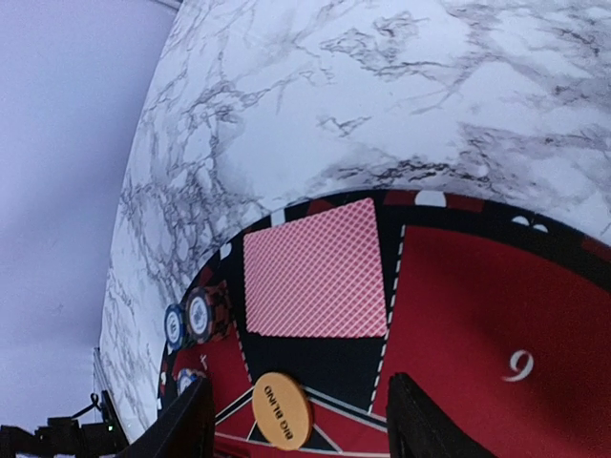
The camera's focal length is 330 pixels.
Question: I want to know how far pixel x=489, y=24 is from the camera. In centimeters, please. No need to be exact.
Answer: Roughly 11 cm.

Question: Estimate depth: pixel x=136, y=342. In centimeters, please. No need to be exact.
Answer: Roughly 37 cm.

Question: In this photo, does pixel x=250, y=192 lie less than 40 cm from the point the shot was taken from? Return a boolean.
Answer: True

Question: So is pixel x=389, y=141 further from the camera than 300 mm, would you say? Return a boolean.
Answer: False

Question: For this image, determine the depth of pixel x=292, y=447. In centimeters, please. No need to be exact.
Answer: Roughly 16 cm.

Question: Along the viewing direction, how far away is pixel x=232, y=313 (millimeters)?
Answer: Roughly 218 mm.

